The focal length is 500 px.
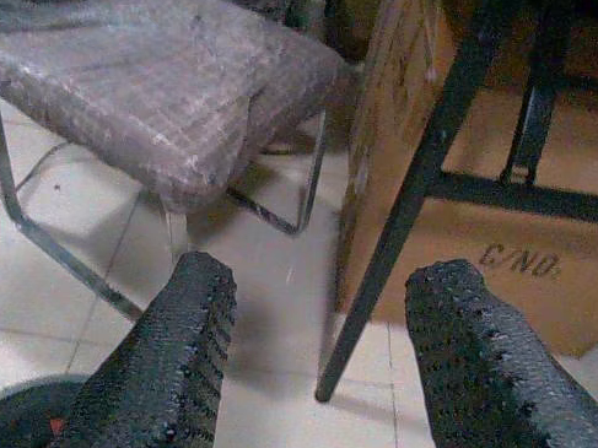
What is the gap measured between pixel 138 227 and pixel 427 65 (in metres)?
0.626

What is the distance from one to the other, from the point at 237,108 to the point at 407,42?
0.293 meters

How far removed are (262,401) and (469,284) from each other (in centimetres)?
74.6

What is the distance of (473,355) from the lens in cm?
7.3

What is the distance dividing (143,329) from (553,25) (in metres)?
0.466

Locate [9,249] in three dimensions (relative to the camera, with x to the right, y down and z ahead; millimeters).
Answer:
(-519, 46, 879)

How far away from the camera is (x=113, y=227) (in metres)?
0.949

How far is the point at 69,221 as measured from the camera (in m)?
0.946

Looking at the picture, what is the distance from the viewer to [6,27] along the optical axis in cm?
63.7

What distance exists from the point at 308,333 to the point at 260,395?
0.141 meters

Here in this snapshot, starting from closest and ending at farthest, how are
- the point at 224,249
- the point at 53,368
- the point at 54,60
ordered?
the point at 54,60 < the point at 53,368 < the point at 224,249

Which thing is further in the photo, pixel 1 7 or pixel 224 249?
pixel 224 249

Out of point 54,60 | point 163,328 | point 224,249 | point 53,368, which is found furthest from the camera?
point 224,249

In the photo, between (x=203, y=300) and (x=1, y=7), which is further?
(x=1, y=7)

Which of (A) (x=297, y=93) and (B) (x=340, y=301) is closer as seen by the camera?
(A) (x=297, y=93)

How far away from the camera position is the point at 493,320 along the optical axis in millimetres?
75

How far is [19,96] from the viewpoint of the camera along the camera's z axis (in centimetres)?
59.7

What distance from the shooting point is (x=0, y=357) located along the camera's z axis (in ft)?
2.475

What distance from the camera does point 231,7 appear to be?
30.08 inches

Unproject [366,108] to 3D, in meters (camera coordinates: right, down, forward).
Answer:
(0.131, -0.223, 0.979)

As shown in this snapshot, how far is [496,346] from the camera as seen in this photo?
7.0cm

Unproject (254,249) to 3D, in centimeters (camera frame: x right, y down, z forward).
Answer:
(-8.6, 5.0, 96.8)

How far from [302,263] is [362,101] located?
37.7 cm
